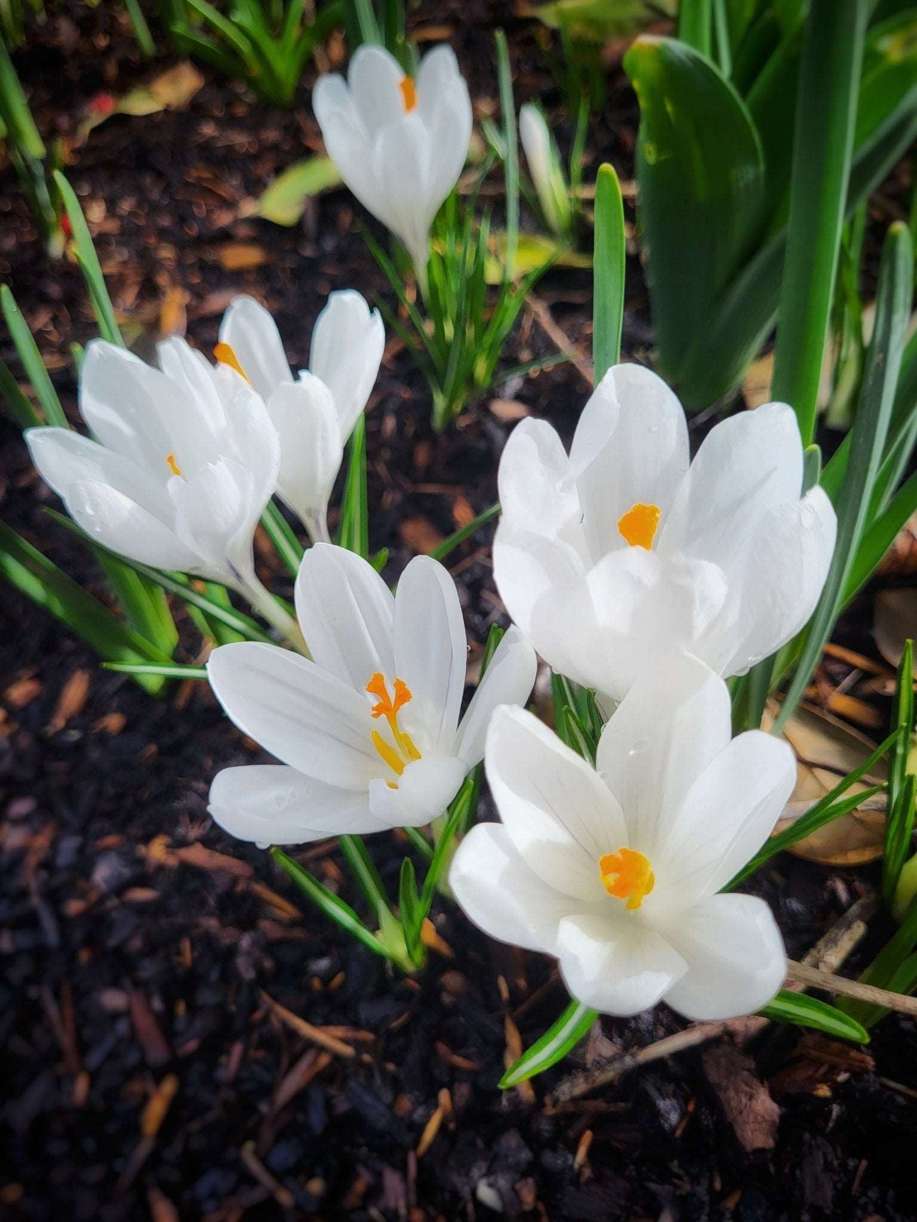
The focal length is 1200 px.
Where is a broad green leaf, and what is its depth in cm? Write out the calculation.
Location: (694, 190)
Endpoints: (682, 43), (697, 406)
Apparent span = √((697 − 682)² + (406 − 43)²) = 363 px
Real span ≈ 8.6 cm
Distance from the camera = focal length × real span ÷ apparent span = 1200 × 8.6 ÷ 363 = 28.4 cm
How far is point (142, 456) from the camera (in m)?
0.230
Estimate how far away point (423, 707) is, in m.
0.213
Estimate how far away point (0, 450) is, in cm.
35.8
